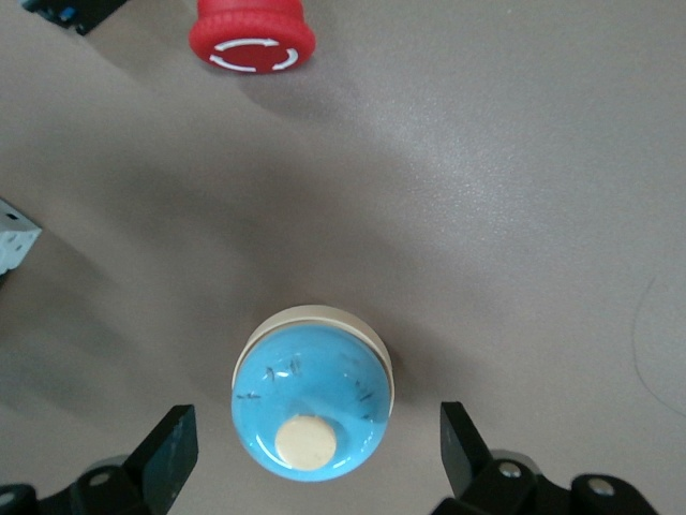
| the blue bell near (311,413) z-depth | 5.3 in. |
| the spot at (77,453) camera depth | 7.2 in. |
| the spot at (621,217) range from camera | 6.1 in. |
| camera depth of the spot at (631,289) | 6.4 in. |
| more distant of the spot at (155,34) / the spot at (35,436) | The spot at (35,436). |
| the blue bell near (311,413) / the spot at (77,453) distance | 4.8 in. |
| measured distance the spot at (155,34) to the spot at (183,347) | 4.6 in. |
| depth to the spot at (183,347) | 6.7 in. |
